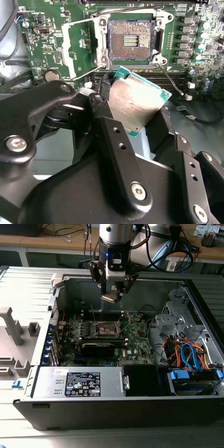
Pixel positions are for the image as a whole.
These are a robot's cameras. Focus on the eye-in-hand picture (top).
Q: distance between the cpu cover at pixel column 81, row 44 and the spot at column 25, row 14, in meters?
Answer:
0.074 m.
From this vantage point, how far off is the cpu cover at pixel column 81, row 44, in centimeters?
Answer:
24.8 cm.
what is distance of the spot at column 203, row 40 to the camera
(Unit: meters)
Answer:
0.237 m.
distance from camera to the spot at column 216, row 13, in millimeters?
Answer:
218 mm.
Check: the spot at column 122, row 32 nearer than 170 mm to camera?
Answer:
Nope.
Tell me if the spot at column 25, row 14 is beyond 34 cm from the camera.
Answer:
Nope.
